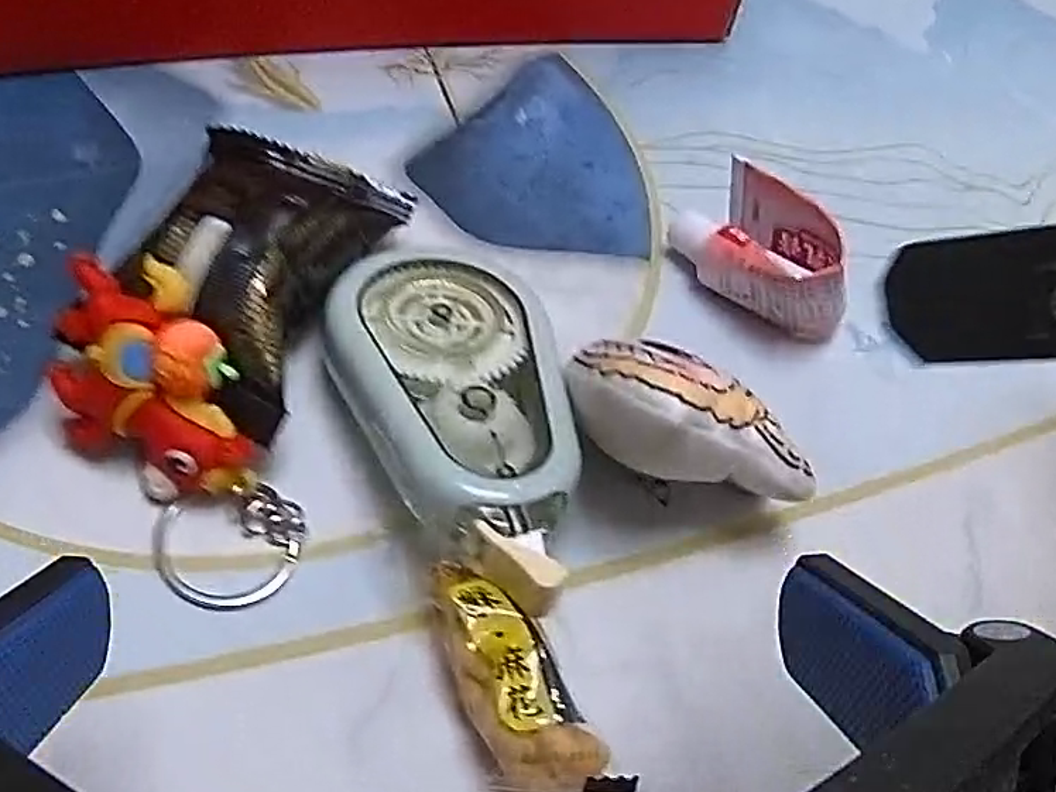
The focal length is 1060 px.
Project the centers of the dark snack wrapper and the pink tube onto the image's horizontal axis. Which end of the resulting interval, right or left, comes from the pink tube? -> right
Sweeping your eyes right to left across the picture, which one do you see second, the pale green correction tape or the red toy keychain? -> the red toy keychain
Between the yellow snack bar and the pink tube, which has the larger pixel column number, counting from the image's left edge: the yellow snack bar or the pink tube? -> the pink tube
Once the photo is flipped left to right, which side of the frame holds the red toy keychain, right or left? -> right
